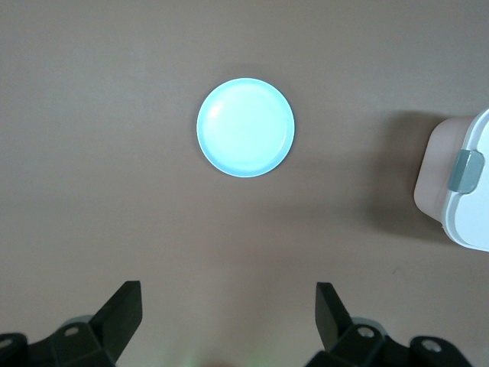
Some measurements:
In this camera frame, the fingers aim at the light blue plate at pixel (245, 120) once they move up.
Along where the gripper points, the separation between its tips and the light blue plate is 423mm.
